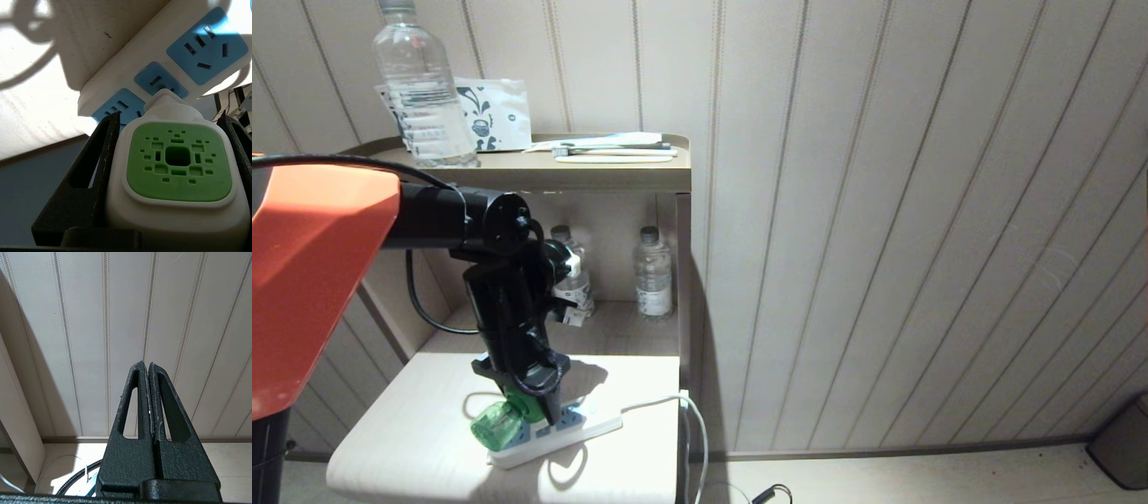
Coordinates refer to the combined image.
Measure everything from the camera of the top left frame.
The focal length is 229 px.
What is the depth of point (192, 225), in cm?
6.6
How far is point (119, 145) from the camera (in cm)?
8.8
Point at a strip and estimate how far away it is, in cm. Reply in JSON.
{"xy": [170, 66], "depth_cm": 13.5}
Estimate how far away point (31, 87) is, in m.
0.176
